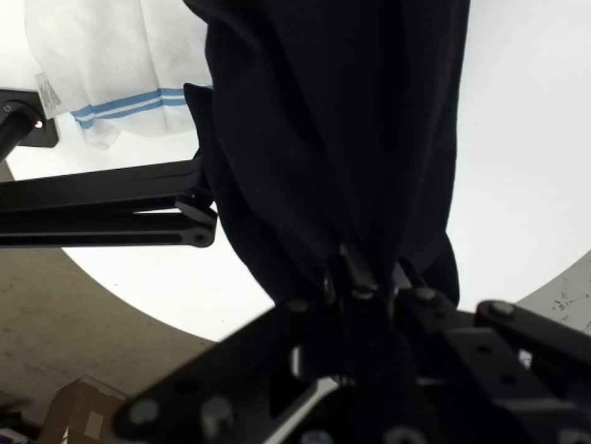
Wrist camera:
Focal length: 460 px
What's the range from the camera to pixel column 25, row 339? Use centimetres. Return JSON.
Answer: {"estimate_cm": 226.4}
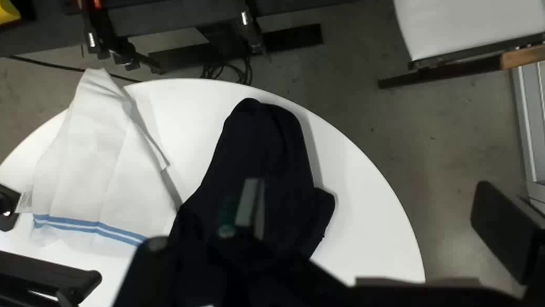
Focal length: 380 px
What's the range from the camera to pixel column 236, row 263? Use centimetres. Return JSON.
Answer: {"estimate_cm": 10.3}
